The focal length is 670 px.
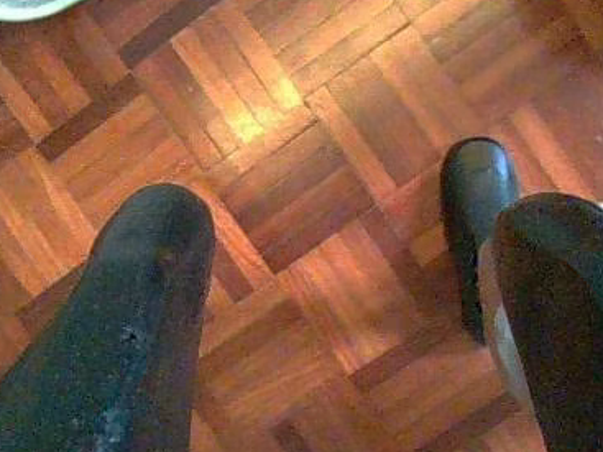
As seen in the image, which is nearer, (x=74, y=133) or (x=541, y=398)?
(x=541, y=398)

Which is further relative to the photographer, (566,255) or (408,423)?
(408,423)

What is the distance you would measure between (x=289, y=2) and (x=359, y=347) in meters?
0.34

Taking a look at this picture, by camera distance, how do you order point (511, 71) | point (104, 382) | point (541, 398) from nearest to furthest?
point (104, 382) < point (541, 398) < point (511, 71)

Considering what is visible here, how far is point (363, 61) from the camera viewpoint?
0.62m

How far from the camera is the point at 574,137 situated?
1.991 ft

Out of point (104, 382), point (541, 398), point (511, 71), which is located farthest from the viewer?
point (511, 71)

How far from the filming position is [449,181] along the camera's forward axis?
0.61 m

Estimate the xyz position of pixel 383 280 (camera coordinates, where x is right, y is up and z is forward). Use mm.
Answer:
(78, -51, 640)

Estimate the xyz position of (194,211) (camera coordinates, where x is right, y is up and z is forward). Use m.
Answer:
(-0.016, 0.002, 0.097)

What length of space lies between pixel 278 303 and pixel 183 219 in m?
0.57

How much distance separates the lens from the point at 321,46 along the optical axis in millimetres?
618

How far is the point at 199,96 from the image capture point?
2.087 feet

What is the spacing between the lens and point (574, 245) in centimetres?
8.0

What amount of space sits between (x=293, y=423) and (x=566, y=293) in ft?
2.02

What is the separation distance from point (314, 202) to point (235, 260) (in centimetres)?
9.5

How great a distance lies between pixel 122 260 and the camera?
0.253 ft

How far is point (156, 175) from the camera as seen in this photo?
0.65 meters

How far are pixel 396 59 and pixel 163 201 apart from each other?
1.810 ft

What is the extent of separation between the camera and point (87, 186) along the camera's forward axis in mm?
655

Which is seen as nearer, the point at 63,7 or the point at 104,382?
the point at 104,382

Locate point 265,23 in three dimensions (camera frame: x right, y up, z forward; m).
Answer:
(-0.034, 0.191, 0.621)

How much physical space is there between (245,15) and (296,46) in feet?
0.19
